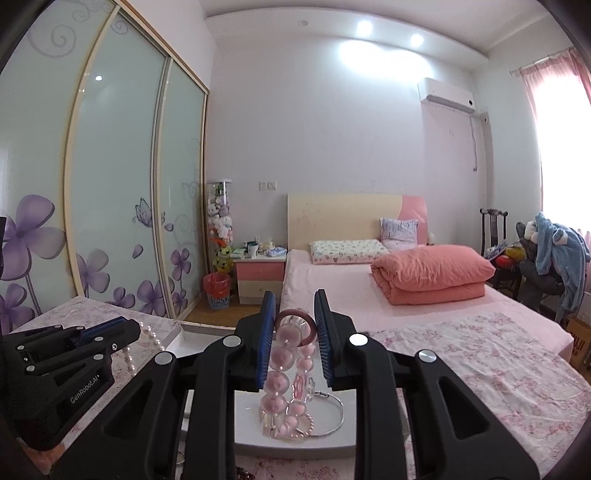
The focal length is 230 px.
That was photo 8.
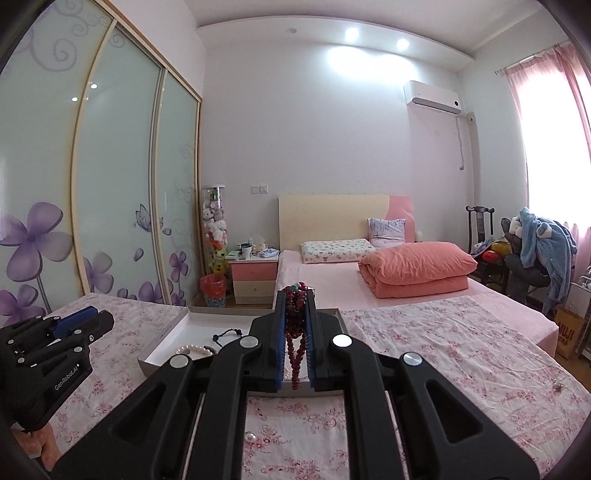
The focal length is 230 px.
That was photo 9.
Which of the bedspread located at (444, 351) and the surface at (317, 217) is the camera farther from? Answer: surface at (317, 217)
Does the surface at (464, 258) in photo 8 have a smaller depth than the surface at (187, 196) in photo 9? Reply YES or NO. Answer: YES.
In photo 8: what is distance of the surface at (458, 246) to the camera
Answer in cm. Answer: 119.0
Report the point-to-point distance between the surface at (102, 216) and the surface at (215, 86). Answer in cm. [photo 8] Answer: 196.8
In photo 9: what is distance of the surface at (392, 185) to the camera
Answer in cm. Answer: 232.5
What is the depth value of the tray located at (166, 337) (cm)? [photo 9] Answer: 34.0
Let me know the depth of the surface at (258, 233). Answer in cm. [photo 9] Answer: 238.5
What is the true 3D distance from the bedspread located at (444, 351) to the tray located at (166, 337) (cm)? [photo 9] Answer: 49.3
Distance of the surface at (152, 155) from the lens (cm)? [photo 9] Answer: 138.9
